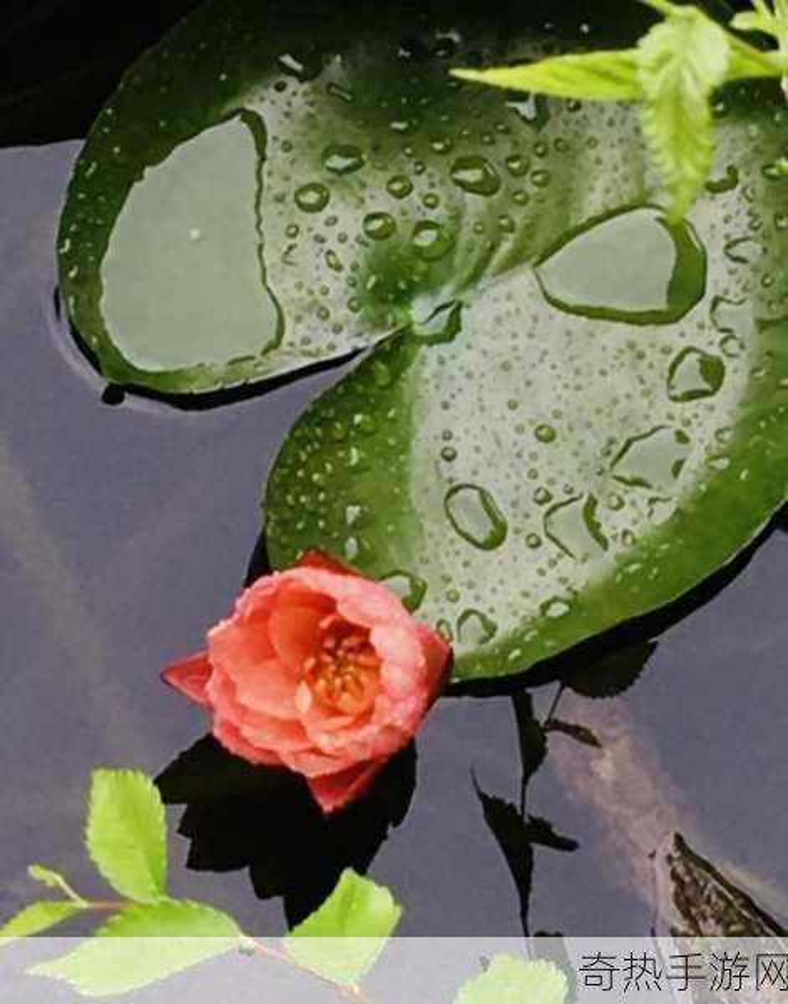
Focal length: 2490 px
1. Hey, how wide's the pink lotus flower?
Options: 0.073m | 0.159m
0.073m
2. What is the true length of the small green leaflet seen at <158, 954>, not its size in pixels?
Options: 0.024m | 0.051m
0.051m
3. How big is the dew drop seen at <626, 270> along its longest side?
Options: 0.046m | 0.027m
0.046m
4. What's the camera depth reading for the pink lotus flower?
Options: 1.345m | 0.663m
0.663m
